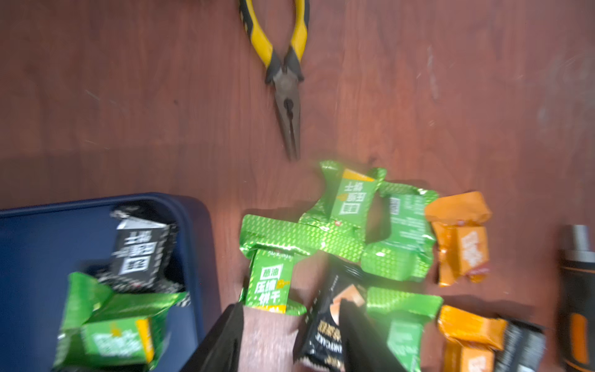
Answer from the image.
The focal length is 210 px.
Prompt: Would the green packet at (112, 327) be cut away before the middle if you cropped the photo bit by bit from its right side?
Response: No.

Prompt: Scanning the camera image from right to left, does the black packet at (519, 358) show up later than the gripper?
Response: No.

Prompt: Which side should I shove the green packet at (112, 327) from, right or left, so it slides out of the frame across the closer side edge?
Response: Right.

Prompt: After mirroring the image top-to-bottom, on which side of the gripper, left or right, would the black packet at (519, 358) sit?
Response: Right.

